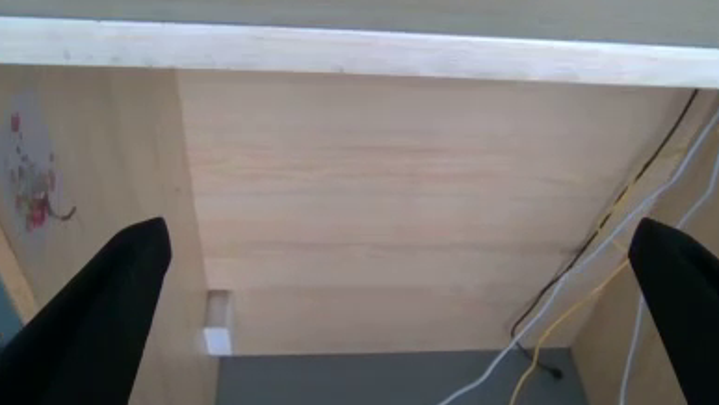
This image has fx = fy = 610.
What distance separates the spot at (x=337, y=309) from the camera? It's roughly 1104 mm from the lens.
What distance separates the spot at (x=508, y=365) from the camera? It's roughly 1196 mm from the lens.
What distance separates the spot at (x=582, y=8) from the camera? It's roughly 266 mm from the lens.
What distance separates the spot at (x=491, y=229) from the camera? It's roughly 1006 mm from the lens.
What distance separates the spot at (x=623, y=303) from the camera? It's roughly 1049 mm from the lens.
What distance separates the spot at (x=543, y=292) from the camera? It's roughly 1129 mm from the lens.
